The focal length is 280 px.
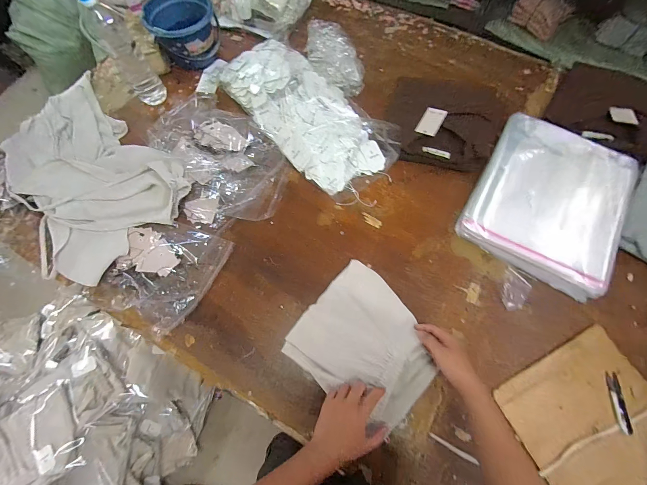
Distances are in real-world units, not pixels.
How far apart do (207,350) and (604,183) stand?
97.5 centimetres

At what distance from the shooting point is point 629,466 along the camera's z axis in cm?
49.9

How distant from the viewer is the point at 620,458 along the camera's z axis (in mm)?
506

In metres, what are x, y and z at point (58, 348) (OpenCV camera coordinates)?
(-1.043, 0.417, 1.093)

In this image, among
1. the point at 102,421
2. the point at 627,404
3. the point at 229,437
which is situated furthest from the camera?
the point at 229,437

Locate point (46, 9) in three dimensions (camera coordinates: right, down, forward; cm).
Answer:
(-142.6, -120.3, 142.6)

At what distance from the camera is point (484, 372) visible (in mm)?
565

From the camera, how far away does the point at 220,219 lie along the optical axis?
682 mm

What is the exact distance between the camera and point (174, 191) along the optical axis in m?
0.672

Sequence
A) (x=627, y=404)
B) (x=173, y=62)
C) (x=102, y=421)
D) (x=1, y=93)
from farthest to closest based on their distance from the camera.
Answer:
(x=1, y=93), (x=102, y=421), (x=173, y=62), (x=627, y=404)

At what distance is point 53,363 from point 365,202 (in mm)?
1239

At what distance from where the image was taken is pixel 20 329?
4.089ft

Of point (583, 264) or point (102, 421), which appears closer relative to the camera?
point (583, 264)

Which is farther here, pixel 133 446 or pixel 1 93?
pixel 1 93

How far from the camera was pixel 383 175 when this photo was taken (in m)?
0.722

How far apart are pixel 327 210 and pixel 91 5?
2.164 feet

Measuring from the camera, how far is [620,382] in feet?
1.796

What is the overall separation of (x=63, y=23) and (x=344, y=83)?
178.9cm

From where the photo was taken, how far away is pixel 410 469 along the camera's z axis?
0.509 m

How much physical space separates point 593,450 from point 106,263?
3.469ft

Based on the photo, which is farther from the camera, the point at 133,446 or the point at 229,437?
the point at 229,437

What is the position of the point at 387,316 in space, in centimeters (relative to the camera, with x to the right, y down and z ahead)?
(13.2, 15.3, 57.3)

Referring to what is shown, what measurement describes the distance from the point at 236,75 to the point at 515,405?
3.251 ft
